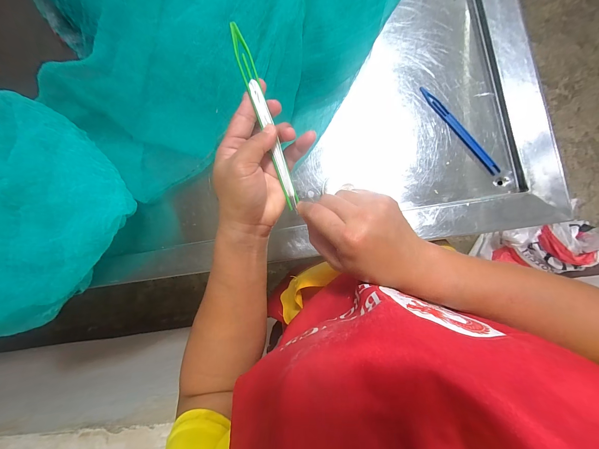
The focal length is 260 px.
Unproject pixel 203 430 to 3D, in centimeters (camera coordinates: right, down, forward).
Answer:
(-8.4, 18.1, 22.5)

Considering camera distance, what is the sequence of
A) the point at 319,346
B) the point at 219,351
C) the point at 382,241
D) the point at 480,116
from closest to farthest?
the point at 319,346 < the point at 382,241 < the point at 219,351 < the point at 480,116

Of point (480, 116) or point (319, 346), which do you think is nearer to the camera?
point (319, 346)

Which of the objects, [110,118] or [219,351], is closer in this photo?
[219,351]

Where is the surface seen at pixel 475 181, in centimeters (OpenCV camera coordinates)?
(28.0, -6.8, 40.9)

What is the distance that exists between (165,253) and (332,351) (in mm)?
392

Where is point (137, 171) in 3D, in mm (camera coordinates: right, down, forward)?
(-309, -102, 489)

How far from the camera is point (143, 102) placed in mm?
466

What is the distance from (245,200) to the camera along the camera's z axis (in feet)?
0.755

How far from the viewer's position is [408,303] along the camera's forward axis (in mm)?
193

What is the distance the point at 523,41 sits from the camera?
396 mm

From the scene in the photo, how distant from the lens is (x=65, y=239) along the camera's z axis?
0.404 metres

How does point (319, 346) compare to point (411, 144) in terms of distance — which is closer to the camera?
point (319, 346)

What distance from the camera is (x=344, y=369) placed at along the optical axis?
0.152 metres

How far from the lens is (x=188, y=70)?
43.9 cm

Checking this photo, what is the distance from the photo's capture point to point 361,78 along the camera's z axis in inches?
17.81

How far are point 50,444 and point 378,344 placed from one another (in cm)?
75.2

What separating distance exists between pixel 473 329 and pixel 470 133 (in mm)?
363

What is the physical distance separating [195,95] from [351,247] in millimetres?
408

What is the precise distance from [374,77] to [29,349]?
65.73 inches

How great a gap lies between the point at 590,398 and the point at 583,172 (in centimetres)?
150.5

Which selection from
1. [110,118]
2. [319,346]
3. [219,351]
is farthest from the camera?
[110,118]

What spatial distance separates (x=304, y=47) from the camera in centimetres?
38.6
